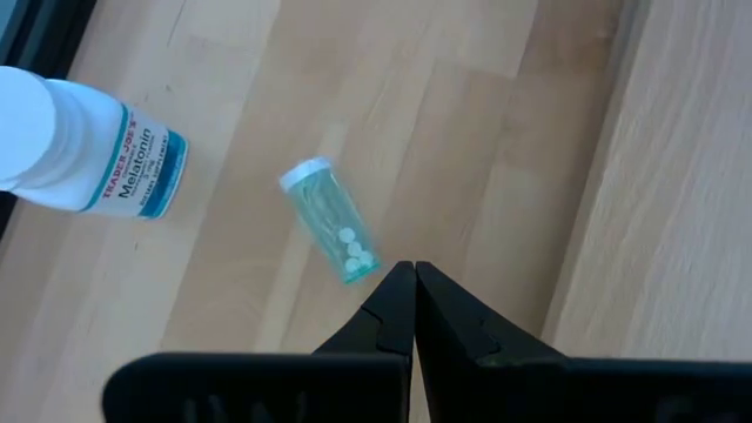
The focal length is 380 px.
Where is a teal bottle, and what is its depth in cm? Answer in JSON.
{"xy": [331, 220], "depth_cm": 19.9}
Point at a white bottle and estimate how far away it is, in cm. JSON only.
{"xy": [86, 143], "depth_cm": 13.8}
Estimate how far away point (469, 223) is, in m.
0.205
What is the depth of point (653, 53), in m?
0.166
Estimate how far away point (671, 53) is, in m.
0.166
